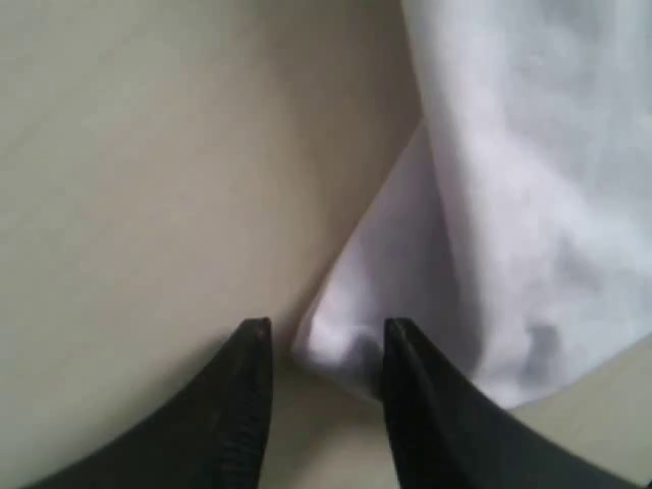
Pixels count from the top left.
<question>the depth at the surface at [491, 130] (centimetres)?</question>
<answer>Roughly 11.4 centimetres</answer>
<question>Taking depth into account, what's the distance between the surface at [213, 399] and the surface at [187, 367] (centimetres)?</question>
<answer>Roughly 4.6 centimetres</answer>
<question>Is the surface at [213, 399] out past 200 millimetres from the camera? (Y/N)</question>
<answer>N</answer>
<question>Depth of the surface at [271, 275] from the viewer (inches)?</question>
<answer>Roughly 4.9 inches</answer>
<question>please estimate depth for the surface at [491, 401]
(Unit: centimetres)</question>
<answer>Roughly 8.2 centimetres</answer>
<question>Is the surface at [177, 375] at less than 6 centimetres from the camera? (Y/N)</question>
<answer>N</answer>
